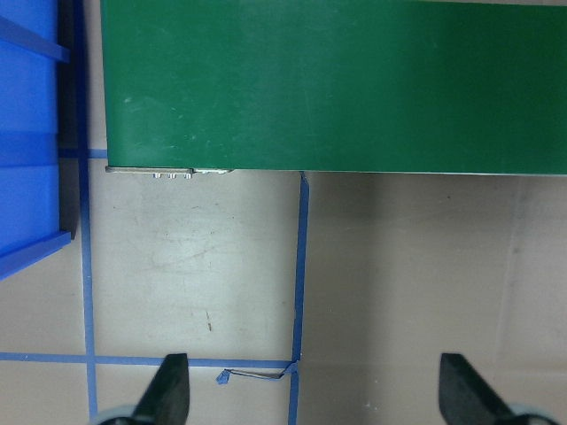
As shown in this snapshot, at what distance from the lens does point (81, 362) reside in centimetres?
47.9

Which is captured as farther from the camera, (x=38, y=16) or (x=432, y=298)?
(x=432, y=298)

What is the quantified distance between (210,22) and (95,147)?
187mm

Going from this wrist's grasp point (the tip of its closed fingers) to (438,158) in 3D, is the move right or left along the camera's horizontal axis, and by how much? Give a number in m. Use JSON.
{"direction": "right", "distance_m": 0.128}

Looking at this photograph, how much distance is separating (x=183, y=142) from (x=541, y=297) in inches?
17.17

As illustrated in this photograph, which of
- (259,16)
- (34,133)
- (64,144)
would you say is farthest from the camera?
(64,144)

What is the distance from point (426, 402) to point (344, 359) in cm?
11.7

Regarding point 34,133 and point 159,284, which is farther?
point 159,284

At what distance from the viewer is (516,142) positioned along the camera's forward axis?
37.7 cm

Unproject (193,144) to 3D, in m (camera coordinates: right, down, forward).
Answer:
(-0.083, -0.062, 0.369)

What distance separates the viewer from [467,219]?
46.0 centimetres

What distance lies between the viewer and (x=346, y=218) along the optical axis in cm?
45.7

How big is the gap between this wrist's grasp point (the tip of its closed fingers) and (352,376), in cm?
36.2

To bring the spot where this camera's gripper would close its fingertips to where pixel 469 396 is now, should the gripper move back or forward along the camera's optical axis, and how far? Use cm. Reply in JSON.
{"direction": "back", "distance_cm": 3.8}

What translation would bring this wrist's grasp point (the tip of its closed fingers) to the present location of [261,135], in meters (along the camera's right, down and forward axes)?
(-0.034, -0.128, 0.209)

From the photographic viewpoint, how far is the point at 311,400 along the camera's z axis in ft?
1.618

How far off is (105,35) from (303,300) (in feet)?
1.082

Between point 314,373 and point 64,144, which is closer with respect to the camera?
point 64,144

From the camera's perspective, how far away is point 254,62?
1.180ft

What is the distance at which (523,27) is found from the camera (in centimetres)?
36.2

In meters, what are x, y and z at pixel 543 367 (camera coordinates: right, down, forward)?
(0.310, 0.184, 0.493)

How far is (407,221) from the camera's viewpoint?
1.507 ft

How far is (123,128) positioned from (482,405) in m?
0.346

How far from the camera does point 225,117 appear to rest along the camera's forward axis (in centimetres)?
36.6

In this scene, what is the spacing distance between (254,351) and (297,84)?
0.993 feet

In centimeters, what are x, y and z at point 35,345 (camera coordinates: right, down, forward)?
(-28.9, 15.2, 47.4)

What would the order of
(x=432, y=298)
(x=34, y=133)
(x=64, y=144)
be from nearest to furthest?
(x=34, y=133) < (x=64, y=144) < (x=432, y=298)
